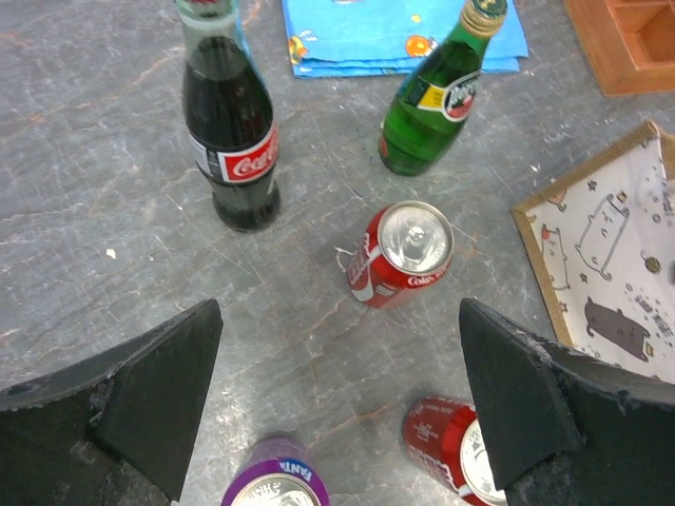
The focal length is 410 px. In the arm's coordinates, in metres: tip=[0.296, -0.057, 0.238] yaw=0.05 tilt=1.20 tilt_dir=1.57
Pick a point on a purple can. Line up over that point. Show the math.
Purple can: pixel (277, 477)
Where the gripper would land: (309, 353)
Gap right in the picture ≈ -0.022 m
Gap up in the picture ≈ -0.077 m
Picture right, in the arm's axes = (cos(yaw), sin(yaw)) = (cos(0.05), sin(0.05)) = (0.999, 0.050)
Picture up, in the arm's axes = (-sin(yaw), cos(yaw)) = (-0.050, 0.999)
Move = gap right · picture right + gap up · picture up = -0.022 · (0.999, 0.050) + (-0.077) · (-0.050, 0.999) = (-0.018, -0.078) m
New position = tip + move = (0.296, -0.057) + (-0.018, -0.078) = (0.278, -0.135) m
Distance to move = √((-0.018)² + (-0.078)²) = 0.080 m
Lined up to begin with (within 0.02 m)? 0.080 ≥ 0.02, so no
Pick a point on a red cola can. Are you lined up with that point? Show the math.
Red cola can: pixel (404, 255)
Where the gripper would land: (309, 353)
Gap right in the picture ≈ 0.058 m
Gap up in the picture ≈ 0.055 m
Picture right, in the arm's axes = (cos(yaw), sin(yaw)) = (cos(0.05), sin(0.05)) = (0.999, 0.050)
Picture up, in the arm's axes = (-sin(yaw), cos(yaw)) = (-0.050, 0.999)
Move = gap right · picture right + gap up · picture up = 0.058 · (0.999, 0.050) + 0.055 · (-0.050, 0.999) = (0.055, 0.058) m
New position = tip + move = (0.296, -0.057) + (0.055, 0.058) = (0.351, 0.001) m
Distance to move = √(0.055² + 0.058²) = 0.080 m
Lined up (within 0.02 m)? 0.080 ≥ 0.02, so no
